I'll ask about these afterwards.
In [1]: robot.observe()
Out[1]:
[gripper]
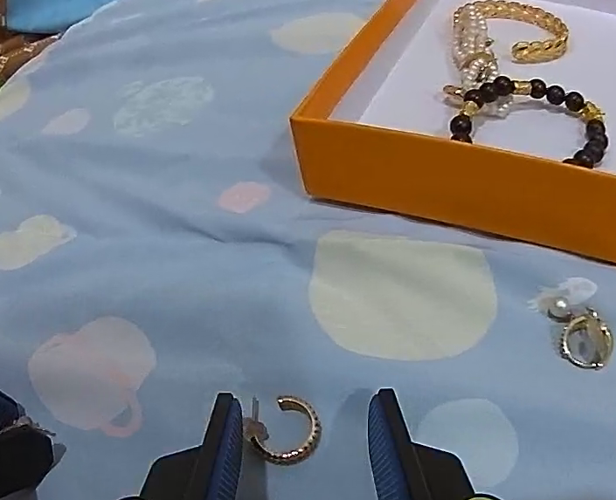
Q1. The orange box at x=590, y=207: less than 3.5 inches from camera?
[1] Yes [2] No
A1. 2

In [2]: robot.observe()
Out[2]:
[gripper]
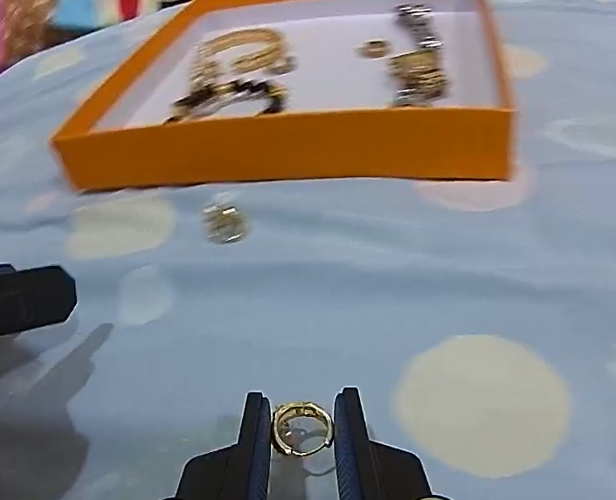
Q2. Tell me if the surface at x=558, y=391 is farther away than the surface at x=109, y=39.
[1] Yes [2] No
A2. 2

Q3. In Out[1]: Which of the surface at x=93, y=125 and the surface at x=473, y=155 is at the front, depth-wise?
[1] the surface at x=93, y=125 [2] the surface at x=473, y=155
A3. 2

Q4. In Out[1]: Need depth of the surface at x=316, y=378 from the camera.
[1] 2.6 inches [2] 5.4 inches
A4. 2

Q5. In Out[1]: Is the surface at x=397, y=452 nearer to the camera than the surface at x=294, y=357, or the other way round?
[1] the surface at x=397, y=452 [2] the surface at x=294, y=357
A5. 1

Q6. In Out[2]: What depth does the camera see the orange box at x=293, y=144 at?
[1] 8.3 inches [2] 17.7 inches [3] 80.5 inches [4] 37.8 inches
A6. 1

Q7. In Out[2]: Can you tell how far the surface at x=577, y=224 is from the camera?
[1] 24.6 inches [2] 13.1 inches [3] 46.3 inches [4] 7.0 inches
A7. 4

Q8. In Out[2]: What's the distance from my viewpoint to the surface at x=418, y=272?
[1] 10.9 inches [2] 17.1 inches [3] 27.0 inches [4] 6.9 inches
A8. 4

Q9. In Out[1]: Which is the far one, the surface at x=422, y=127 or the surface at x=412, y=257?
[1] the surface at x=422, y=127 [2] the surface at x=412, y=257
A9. 1

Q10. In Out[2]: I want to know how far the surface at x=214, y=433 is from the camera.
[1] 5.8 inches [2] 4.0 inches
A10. 1

